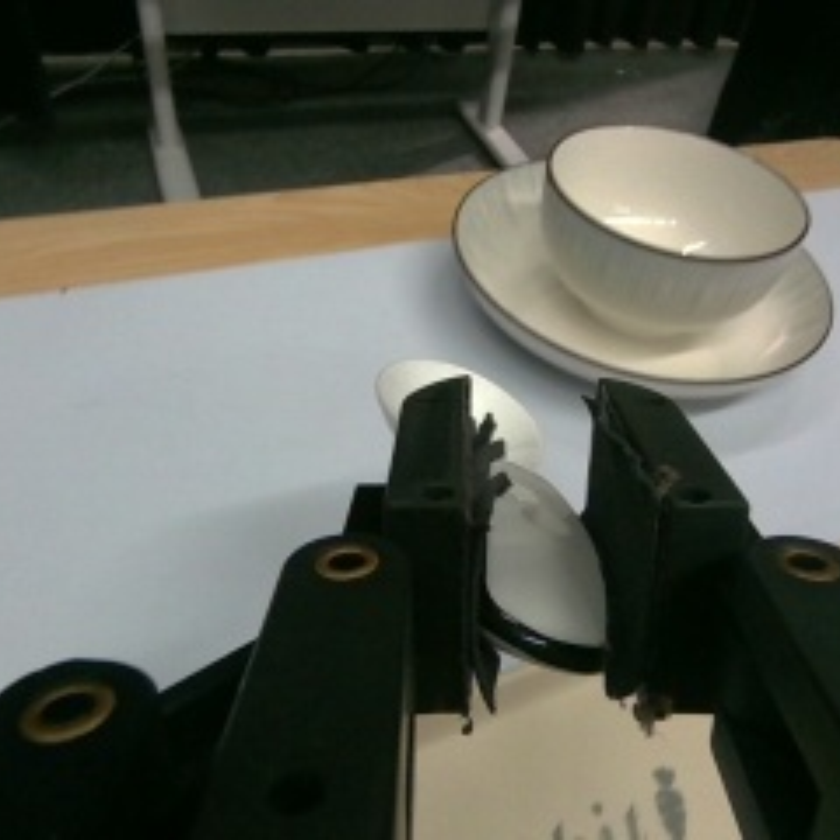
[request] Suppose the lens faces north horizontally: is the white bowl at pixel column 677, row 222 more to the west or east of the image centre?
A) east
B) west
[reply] A) east
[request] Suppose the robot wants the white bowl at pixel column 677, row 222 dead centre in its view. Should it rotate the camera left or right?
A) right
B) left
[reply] A) right
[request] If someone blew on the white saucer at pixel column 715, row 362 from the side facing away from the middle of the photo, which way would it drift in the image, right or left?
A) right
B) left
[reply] B) left
